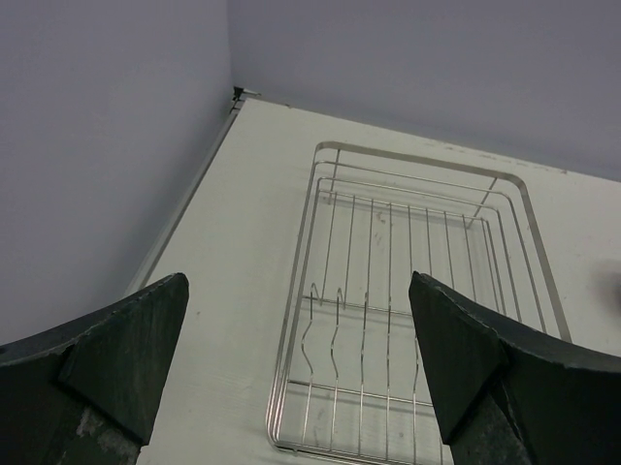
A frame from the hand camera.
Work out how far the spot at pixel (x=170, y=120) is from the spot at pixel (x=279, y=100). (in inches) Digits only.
11.4

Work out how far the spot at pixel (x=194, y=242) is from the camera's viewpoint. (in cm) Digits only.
55.1

